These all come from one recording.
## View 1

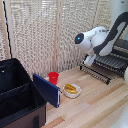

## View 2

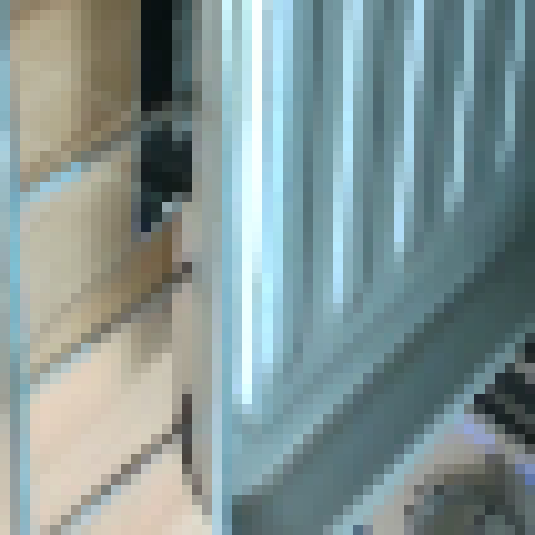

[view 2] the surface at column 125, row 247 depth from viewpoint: 34.7 centimeters
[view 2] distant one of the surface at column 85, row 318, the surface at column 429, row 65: The surface at column 85, row 318
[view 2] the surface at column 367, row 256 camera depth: 26.2 centimeters
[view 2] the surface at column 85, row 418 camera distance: 36.0 centimeters
